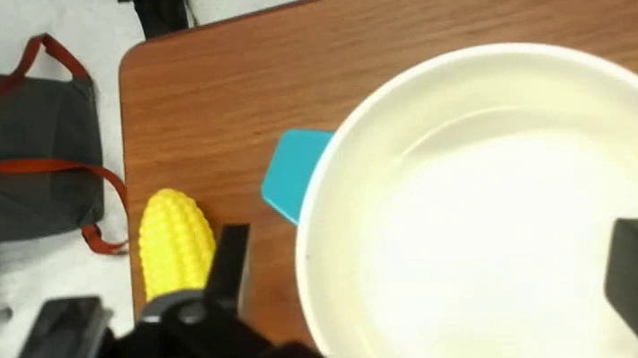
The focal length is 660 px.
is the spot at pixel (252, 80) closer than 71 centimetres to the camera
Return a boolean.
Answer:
True
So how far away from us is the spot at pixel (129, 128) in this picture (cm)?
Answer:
Its depth is about 31.9 centimetres.
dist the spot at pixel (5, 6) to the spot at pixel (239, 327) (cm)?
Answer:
Looks like 140.1 centimetres.
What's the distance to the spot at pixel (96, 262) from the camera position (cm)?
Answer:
The depth is 114.6 centimetres.
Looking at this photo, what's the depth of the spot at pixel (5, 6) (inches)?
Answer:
51.8 inches from the camera.
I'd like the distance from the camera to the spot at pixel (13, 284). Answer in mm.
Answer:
It's roughly 1193 millimetres from the lens.
